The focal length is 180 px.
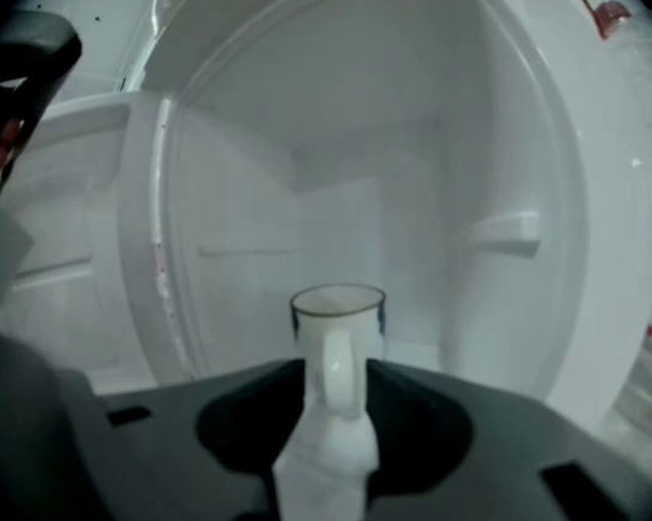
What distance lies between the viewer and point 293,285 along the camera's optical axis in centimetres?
24.9

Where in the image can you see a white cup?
[338,331]

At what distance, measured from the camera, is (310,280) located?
257 millimetres

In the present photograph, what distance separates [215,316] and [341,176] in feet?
0.69

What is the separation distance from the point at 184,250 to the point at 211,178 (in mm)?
73

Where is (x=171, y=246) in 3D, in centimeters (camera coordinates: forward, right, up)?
(12.8, -13.0, 1.4)

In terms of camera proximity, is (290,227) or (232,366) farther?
(290,227)

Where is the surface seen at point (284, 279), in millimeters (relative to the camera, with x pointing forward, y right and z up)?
(235, -55, -24)

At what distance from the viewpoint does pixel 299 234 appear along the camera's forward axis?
25.6cm

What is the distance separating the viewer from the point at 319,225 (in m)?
0.24

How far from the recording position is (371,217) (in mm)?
205

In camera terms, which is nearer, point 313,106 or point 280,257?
point 313,106

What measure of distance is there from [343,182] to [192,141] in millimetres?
168

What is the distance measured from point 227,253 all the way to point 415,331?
0.23 metres

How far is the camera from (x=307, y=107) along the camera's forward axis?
0.520 ft

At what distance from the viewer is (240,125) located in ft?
0.56

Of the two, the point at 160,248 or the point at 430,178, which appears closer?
the point at 160,248

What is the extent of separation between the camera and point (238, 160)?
17.6 centimetres
